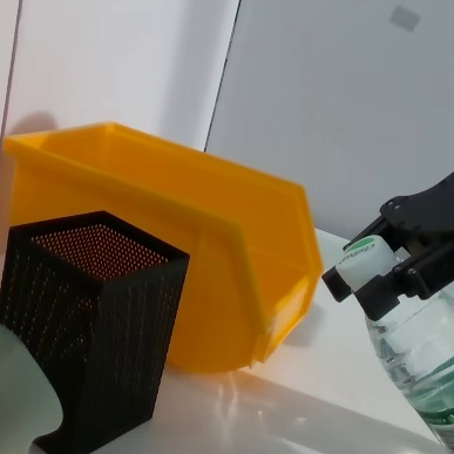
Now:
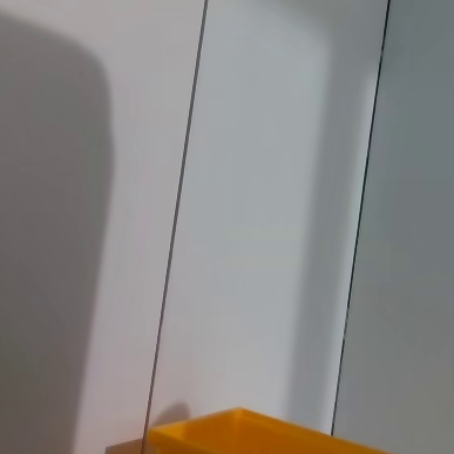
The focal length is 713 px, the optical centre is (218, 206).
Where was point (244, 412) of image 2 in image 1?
[115, 126]
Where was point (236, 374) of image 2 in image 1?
[107, 87]
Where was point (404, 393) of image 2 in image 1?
[280, 117]
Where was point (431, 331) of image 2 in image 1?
[316, 55]
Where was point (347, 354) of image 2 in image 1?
[228, 76]
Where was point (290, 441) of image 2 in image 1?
[162, 158]
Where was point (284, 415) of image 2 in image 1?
[157, 132]
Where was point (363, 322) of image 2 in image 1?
[247, 41]
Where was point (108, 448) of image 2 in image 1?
out of view
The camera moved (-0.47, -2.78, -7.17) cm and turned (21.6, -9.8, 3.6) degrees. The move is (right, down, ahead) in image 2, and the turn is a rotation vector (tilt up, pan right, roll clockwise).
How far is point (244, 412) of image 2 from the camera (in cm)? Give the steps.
Same point in image 1: (115, 126)
Lens distortion: small
With the camera's turn undone = (115, 126) rotated by (-21.6, 9.8, -3.6) degrees = (242, 403)
Disparity in y = 403 - 412 = -9 px, too small to triangulate
Depth ~ 66.5 cm
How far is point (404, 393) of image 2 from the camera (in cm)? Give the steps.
Same point in image 1: (280, 117)
Lens distortion: small
With the camera's turn undone = (280, 117) rotated by (-21.6, 9.8, -3.6) degrees = (413, 384)
Disparity in x = 413 - 404 = 9 px, too small to triangulate
Depth ~ 93.4 cm
